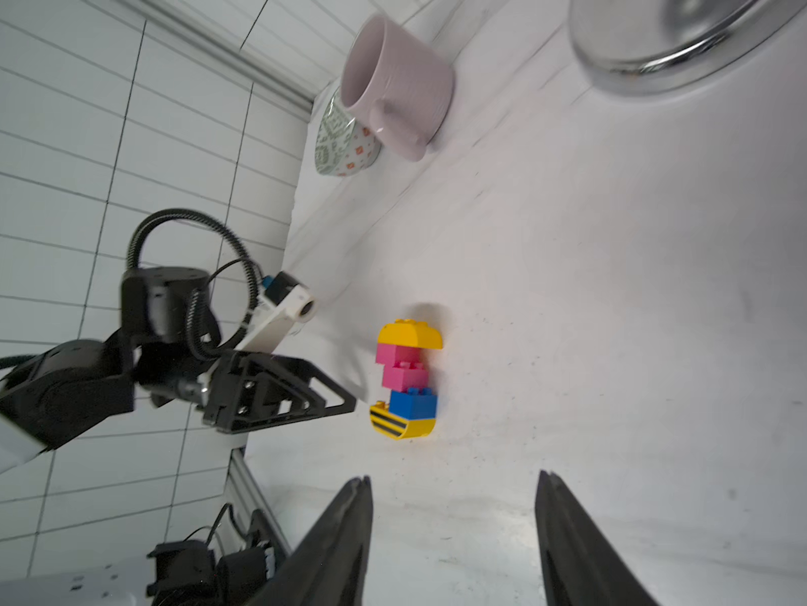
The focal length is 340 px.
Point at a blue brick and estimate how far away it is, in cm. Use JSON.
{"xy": [415, 405], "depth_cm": 29.5}
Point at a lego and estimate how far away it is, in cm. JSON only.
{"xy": [409, 333], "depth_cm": 30.9}
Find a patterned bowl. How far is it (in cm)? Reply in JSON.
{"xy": [348, 146], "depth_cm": 40.5}
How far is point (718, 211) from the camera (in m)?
0.184
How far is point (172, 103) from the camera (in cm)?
61.2
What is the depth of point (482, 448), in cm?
26.9
